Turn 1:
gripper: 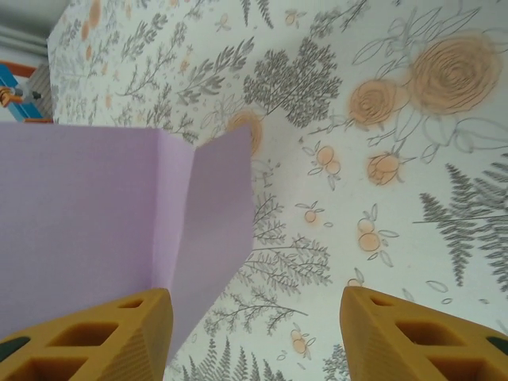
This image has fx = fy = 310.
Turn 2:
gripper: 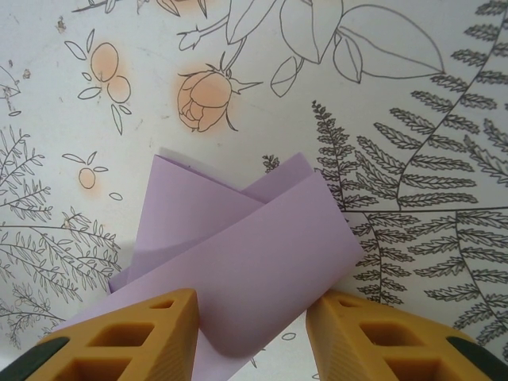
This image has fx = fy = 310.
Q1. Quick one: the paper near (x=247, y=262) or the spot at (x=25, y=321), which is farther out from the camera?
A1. spot at (x=25, y=321)

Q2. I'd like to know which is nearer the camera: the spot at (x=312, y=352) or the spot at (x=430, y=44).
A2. spot at (x=430, y=44)

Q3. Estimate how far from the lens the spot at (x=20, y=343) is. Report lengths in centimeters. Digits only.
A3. 16.0

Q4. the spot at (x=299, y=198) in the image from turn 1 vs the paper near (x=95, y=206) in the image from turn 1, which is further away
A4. spot at (x=299, y=198) in the image from turn 1

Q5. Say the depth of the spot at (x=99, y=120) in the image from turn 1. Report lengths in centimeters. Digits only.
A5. 44.5

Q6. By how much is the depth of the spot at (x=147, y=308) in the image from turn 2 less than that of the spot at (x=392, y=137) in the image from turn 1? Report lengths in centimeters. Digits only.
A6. 10.0

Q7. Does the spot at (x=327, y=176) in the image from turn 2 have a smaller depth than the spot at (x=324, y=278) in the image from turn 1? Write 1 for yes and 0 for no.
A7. 1

